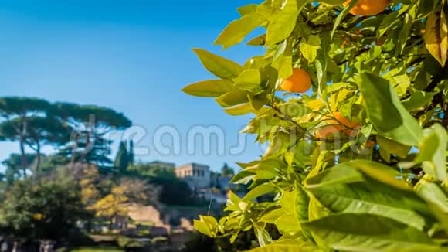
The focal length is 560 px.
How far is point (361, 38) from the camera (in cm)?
98.2
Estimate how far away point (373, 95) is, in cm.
91.1
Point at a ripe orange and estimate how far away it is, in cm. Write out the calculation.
Position in the image: (337, 126)
Opposite edges: (316, 131), (358, 123)
Span in pixels = √((358 - 316)² + (131 - 123)²) = 43 px
Actual span ≈ 7.3 cm
Depth = focal length · actual span / span in pixels = 560 · 7.3 / 43 = 95.1 cm
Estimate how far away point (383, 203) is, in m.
0.908
